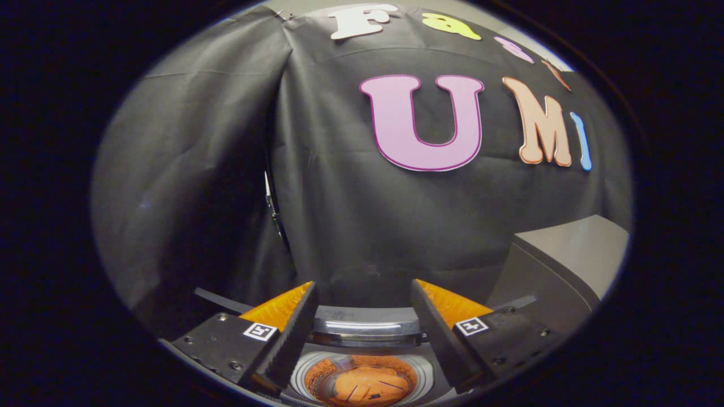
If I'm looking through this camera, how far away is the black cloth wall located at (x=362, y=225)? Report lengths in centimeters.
Somewhere near 43 cm.
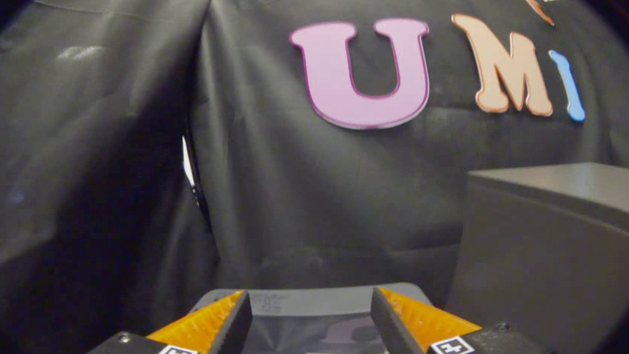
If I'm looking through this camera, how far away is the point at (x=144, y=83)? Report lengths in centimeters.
Somewhere near 29 cm.
